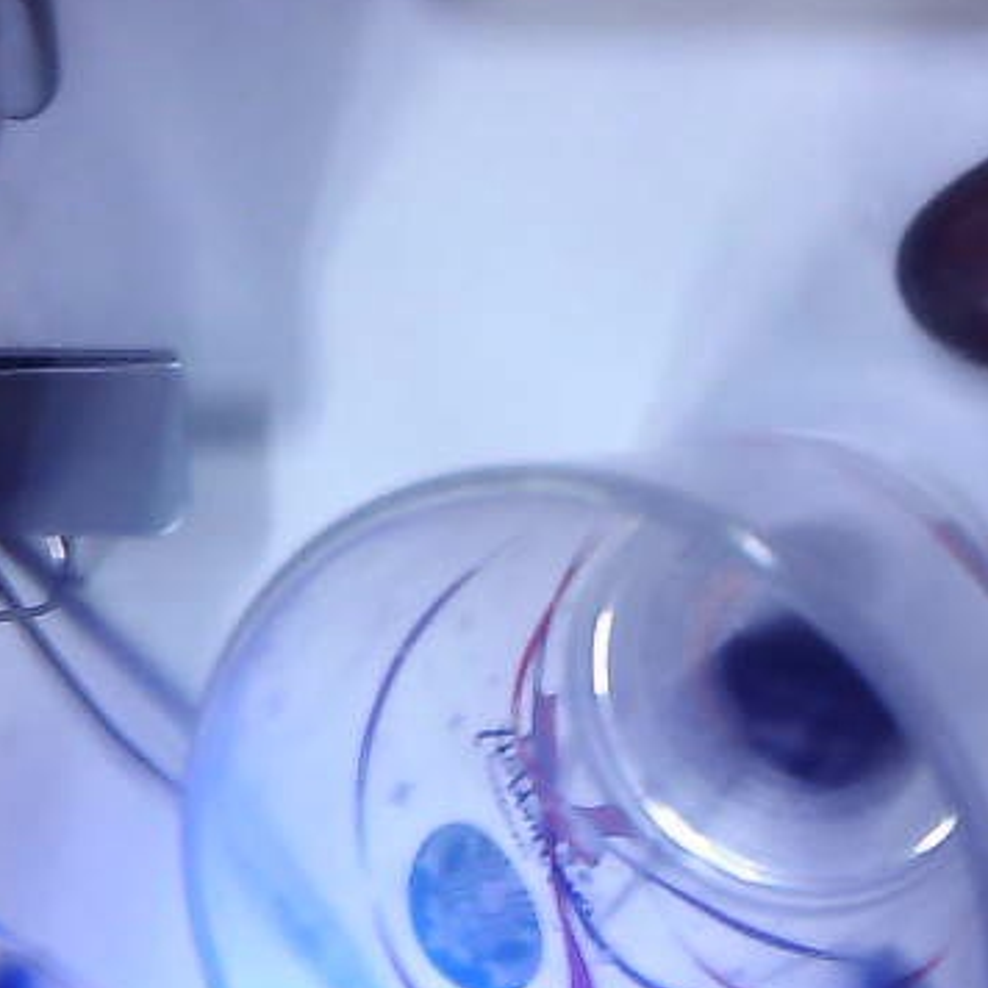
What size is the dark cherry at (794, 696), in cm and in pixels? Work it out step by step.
Physical size: about 2.7 cm
Opposite edges: (746, 634), (862, 783)
Size in the image = sqrt((862 - 746)^2 + (783 - 634)^2) = 189 px
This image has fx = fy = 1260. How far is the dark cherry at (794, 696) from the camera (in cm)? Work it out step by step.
Distance from the camera = focal length * physical size / size in the image = 1260 * 2.7 / 189 = 18.0 cm
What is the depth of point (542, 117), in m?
0.20
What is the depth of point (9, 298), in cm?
25.1
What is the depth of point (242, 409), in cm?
23.1
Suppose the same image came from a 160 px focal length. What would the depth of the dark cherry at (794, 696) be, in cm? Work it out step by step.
Distance from the camera = focal length * physical size / size in the image = 160 * 2.7 / 189 = 2.3 cm
